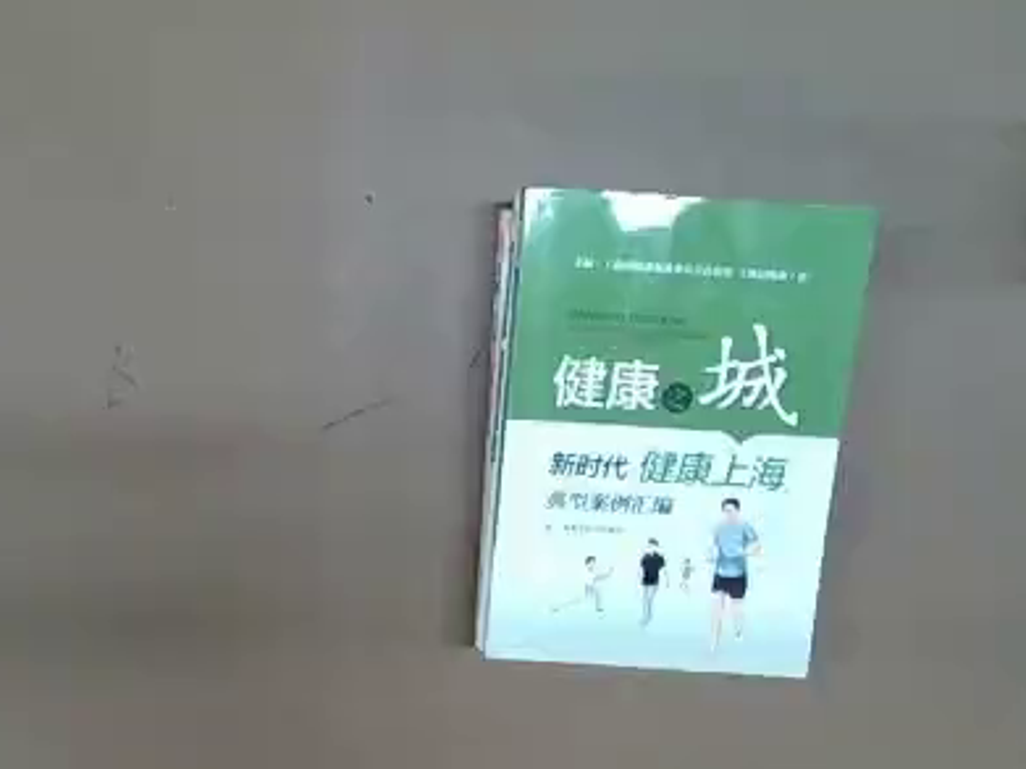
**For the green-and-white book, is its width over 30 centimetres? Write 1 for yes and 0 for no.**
0

